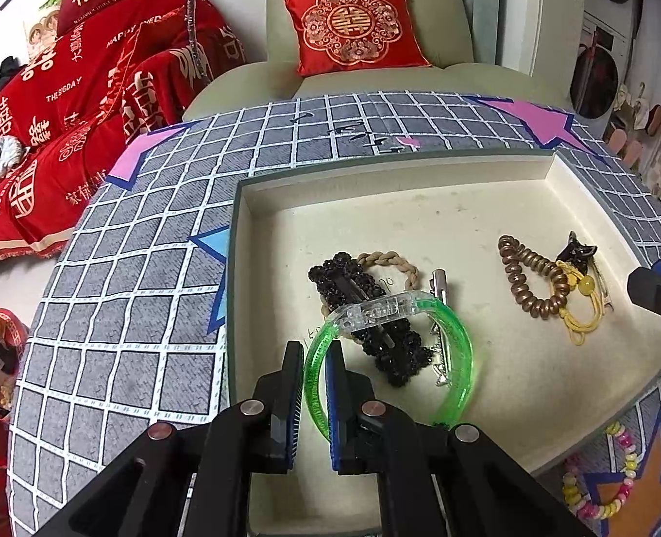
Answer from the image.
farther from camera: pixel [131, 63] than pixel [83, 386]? Yes.
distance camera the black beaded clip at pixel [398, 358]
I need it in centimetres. 14.2cm.
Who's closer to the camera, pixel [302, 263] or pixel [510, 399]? Pixel [510, 399].
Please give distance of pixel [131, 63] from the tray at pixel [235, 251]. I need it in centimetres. 92.9cm.
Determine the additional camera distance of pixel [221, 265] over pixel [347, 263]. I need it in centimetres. 3.0cm.
